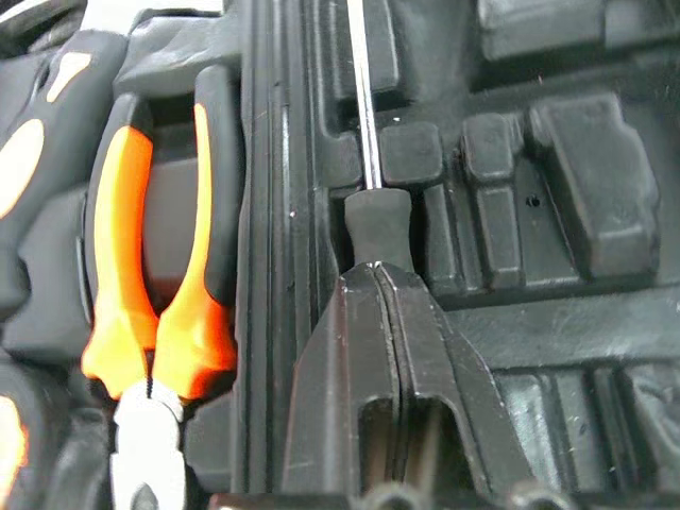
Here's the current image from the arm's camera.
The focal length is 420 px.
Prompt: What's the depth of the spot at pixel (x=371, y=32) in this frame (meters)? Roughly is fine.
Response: ~0.14 m

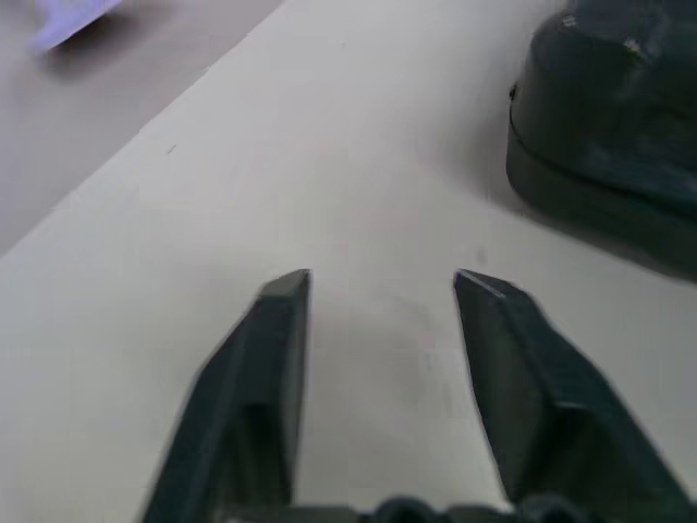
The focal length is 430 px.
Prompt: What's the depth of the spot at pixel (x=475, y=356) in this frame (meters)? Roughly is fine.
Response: ~0.09 m

